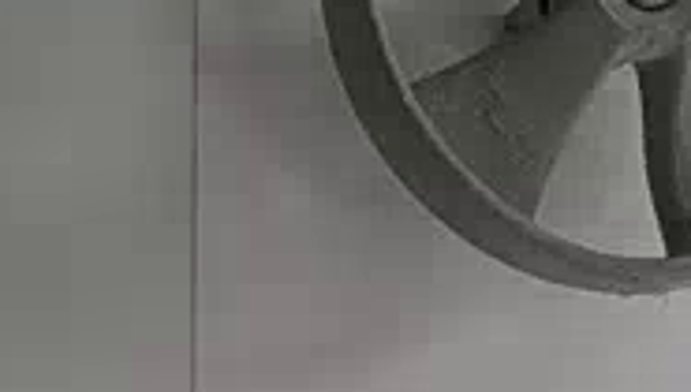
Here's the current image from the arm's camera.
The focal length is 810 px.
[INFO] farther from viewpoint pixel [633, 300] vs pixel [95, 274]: Pixel [633, 300]
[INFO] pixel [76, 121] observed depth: 0.43m
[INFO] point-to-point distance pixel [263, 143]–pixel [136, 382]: 0.15m
